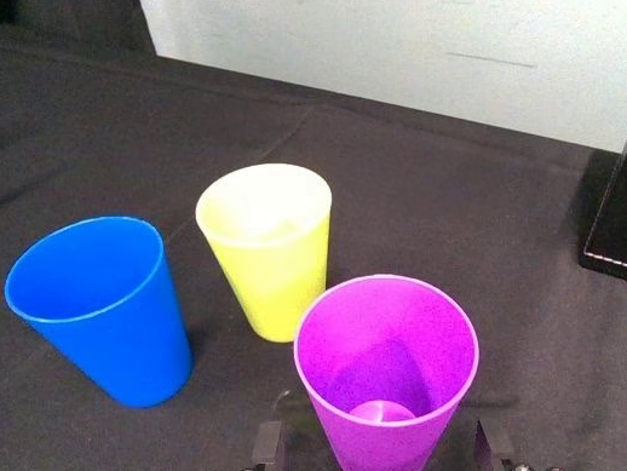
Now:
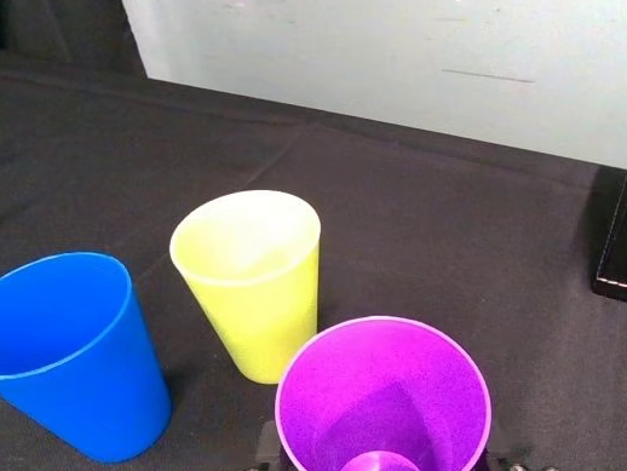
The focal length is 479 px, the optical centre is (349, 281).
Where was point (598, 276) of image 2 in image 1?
[585, 251]
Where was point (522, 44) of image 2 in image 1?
[526, 29]
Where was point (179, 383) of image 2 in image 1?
[199, 339]
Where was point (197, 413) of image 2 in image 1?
[216, 366]
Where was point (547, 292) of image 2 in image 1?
[538, 265]
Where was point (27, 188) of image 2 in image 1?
[48, 160]
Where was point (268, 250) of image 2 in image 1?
[282, 219]
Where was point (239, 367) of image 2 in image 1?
[253, 326]
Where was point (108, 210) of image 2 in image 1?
[126, 182]
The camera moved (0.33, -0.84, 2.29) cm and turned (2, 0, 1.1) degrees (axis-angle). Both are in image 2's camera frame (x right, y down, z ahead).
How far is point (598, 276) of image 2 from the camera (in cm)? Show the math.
Match in image 1: (585, 251)
Lens distortion: small
With the camera's turn undone = (585, 251) rotated by (-2, 0, -1.1) degrees = (584, 263)
Disparity in x = 584 - 598 = -14 px
Pixels from centre = 584 - 349 = 235 px
Depth = (focal length · move right - pixels from centre · move ahead) / disparity = (479 · 0.33 - 235 · 2.29) / (-14) = (158.07 - 538.15) / (-14) = -380.08 / (-14) = 27.1 cm
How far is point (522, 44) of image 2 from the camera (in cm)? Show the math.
Match in image 1: (526, 29)
Lens distortion: small
With the camera's turn undone = (526, 29) rotated by (-2, 0, -1.1) degrees = (518, 47)
Disparity in x = 518 - 522 = -4 px, too small to triangulate
Depth ≈ 58.0 cm
